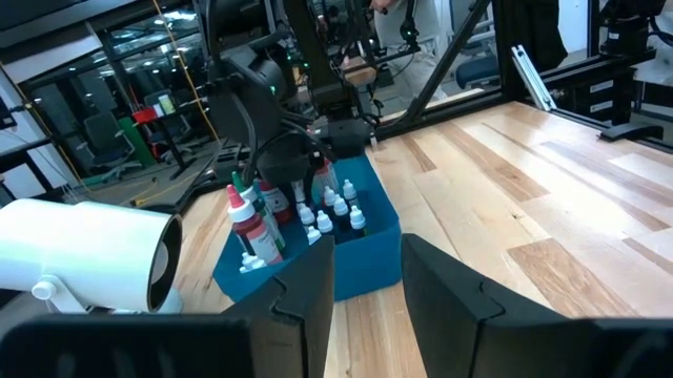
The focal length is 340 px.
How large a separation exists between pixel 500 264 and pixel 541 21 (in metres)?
0.68

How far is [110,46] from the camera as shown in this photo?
3.56 m

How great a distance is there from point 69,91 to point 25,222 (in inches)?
174.25

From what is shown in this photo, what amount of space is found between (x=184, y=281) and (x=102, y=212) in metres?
0.16

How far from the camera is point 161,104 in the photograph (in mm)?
3397

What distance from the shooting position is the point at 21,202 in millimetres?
350

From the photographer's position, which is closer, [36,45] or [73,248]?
[73,248]

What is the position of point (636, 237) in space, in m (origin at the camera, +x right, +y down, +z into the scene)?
(0.266, 0.041, 0.301)

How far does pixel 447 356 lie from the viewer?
0.236 feet

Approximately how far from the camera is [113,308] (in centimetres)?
34.4

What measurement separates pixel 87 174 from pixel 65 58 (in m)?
1.25

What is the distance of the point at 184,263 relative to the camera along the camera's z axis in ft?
1.68

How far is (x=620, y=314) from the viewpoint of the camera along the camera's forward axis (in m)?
0.24

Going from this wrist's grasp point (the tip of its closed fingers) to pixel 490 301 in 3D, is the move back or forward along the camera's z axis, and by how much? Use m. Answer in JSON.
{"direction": "back", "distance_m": 0.046}

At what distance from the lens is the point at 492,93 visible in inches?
29.13

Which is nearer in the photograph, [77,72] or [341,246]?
[341,246]

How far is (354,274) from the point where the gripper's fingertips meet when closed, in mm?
224

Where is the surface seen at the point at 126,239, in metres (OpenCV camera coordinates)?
(-0.209, 0.047, 0.331)

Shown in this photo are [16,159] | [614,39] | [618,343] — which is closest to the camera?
[618,343]

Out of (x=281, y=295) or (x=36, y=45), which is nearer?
(x=281, y=295)

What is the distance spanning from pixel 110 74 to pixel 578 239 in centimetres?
454.1

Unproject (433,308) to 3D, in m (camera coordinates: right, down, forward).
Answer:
(0.022, 0.027, 0.078)

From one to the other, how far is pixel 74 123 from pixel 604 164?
4.77 meters

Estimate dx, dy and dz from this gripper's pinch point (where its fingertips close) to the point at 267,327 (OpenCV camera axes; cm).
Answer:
(-1.9, -0.2, -6.8)

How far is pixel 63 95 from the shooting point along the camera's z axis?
3695 mm

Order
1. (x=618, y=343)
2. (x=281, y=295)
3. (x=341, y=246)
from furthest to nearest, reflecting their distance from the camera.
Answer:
1. (x=341, y=246)
2. (x=281, y=295)
3. (x=618, y=343)

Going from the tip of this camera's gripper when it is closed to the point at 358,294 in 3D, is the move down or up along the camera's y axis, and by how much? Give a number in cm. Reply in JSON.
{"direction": "down", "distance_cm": 8.3}
